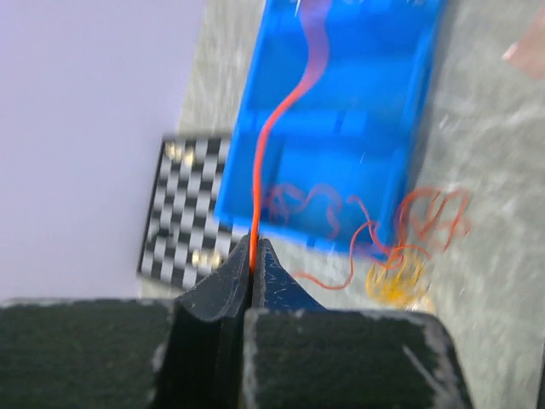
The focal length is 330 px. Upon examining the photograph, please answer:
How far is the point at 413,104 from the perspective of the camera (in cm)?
40.5

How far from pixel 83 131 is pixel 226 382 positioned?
2.253 feet

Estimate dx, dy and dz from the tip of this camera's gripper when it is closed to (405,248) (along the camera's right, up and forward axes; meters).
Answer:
(0.182, -0.037, 0.286)

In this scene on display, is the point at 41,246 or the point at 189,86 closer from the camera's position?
the point at 41,246

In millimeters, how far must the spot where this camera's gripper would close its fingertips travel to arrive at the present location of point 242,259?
35

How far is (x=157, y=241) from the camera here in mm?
711

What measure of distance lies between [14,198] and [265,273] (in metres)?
0.63

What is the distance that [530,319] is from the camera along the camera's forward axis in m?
0.35

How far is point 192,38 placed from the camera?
2.577ft

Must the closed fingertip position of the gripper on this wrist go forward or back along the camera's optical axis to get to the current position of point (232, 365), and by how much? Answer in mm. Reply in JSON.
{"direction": "back", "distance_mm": 91}

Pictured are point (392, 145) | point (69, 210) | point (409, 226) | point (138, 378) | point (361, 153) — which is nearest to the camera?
point (138, 378)

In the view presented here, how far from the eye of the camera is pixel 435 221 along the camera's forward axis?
42.0cm

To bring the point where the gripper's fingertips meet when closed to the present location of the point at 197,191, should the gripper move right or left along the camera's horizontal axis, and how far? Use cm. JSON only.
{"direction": "left", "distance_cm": 14.0}

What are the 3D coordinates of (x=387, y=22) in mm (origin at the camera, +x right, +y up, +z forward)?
(147, 232, 416)

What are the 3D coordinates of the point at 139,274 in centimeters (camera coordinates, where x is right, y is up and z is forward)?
(-29.3, -15.1, 73.6)

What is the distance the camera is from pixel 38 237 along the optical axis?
593mm

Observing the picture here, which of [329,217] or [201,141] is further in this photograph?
[201,141]

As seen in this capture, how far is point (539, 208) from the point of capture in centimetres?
36.1

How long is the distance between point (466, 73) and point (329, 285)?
0.34 metres

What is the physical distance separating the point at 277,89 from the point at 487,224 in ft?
1.16

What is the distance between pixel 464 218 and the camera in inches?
15.79

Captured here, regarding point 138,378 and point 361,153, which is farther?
point 361,153

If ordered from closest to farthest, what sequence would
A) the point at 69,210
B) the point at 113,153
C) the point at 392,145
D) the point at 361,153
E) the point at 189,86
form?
the point at 392,145 < the point at 361,153 < the point at 69,210 < the point at 113,153 < the point at 189,86

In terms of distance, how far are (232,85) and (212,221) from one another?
0.28 m

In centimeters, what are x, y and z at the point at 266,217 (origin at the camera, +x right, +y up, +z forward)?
(-0.9, -1.9, 56.9)

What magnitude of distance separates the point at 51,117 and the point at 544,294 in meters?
0.76

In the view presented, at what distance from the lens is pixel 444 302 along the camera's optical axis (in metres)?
0.40
